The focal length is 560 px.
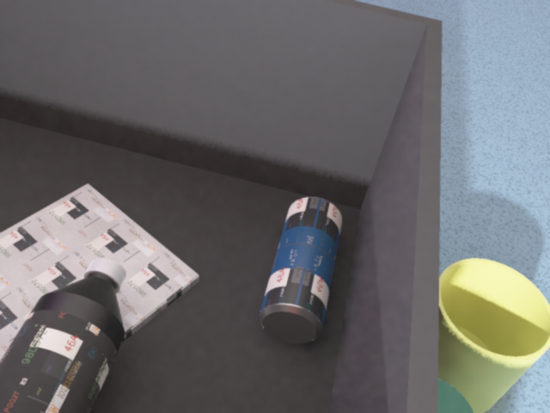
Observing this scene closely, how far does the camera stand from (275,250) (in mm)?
548

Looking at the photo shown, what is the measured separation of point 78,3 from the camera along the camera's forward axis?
0.50m

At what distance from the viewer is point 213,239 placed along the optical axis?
1.795 ft

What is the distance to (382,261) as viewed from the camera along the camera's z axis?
1.213ft

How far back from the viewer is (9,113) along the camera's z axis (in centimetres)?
61.6

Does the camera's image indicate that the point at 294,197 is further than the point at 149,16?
Yes

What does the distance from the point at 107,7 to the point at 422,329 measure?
0.40 meters

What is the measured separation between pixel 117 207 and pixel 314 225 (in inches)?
7.87

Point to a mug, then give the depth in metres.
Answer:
[491,324], 0.490 metres

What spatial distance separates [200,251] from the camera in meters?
0.54

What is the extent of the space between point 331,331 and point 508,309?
0.15 metres

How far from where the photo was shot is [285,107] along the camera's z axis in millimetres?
533

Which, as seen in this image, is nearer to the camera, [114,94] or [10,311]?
[10,311]

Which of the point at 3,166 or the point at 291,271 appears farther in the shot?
the point at 3,166

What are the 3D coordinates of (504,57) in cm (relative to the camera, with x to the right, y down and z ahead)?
(36.2, -23.5, 88.4)

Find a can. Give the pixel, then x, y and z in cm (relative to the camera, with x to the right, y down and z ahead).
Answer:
[302, 272], at (2.3, 5.5, 46.8)

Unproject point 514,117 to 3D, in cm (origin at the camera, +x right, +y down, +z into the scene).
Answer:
(32.9, -12.2, 77.1)

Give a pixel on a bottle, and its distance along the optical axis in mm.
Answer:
[65, 346], 370 mm

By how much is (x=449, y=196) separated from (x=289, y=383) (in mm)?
306

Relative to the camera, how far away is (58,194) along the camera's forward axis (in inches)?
22.06
